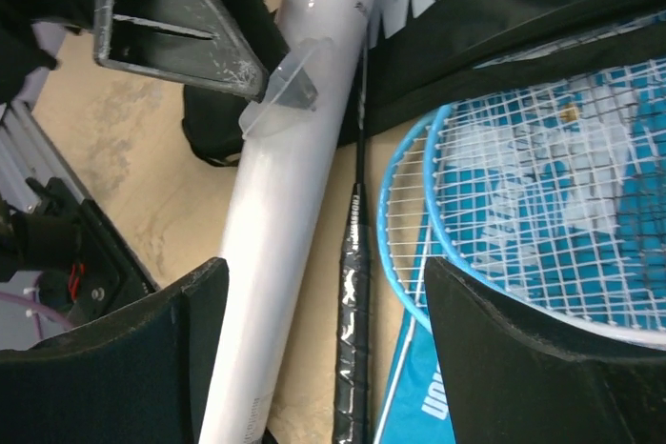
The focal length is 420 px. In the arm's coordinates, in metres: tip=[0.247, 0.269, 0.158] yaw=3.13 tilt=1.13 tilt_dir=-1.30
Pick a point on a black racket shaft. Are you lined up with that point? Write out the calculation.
Black racket shaft: pixel (347, 398)
Going straight down, the gripper lands at: (437, 273)
Offset right in the picture ≈ -0.063 m
Offset up in the picture ≈ -0.082 m
Picture right, in the arm's axes = (cos(yaw), sin(yaw)) = (cos(3.13), sin(3.13)) = (-1.000, 0.012)
Picture up, in the arm's axes = (-sin(yaw), cos(yaw)) = (-0.012, -1.000)
Move = offset right × picture right + offset up × picture up = -0.063 × (-1.000, 0.012) + (-0.082) × (-0.012, -1.000) = (0.064, 0.081) m
New position = tip + move = (0.247, 0.269) + (0.064, 0.081) = (0.311, 0.350) m
Distance to move = √(0.064² + 0.081²) = 0.103 m
Lined up (within 0.02 m)? 0.103 ≥ 0.02, so no
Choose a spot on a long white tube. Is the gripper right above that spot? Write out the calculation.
Long white tube: pixel (285, 165)
Going straight down, the gripper lands at: (437, 273)
Offset right in the picture ≈ -0.082 m
Offset up in the picture ≈ 0.070 m
Picture right, in the arm's axes = (cos(yaw), sin(yaw)) = (cos(3.13), sin(3.13)) = (-1.000, 0.012)
Picture up, in the arm's axes = (-sin(yaw), cos(yaw)) = (-0.012, -1.000)
Move = offset right × picture right + offset up × picture up = -0.082 × (-1.000, 0.012) + 0.070 × (-0.012, -1.000) = (0.081, -0.071) m
New position = tip + move = (0.247, 0.269) + (0.081, -0.071) = (0.328, 0.198) m
Distance to move = √(0.081² + (-0.071)²) = 0.108 m
Lined up (within 0.02 m)? 0.108 ≥ 0.02, so no
